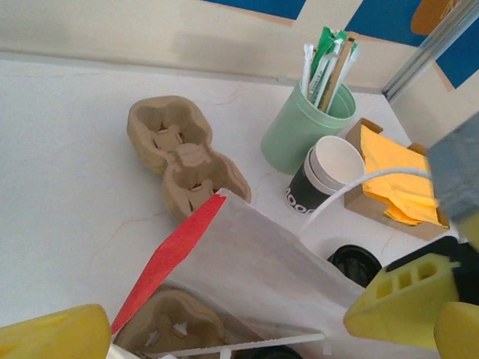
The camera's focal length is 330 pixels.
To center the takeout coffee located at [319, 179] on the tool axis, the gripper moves 73 mm to the right and 110 mm down.
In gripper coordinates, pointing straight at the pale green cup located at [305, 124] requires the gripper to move down.
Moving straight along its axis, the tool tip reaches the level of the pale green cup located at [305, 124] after 439 mm.
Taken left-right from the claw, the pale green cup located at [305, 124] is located 57 mm to the right.
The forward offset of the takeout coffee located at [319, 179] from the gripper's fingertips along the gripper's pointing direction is 374 mm.
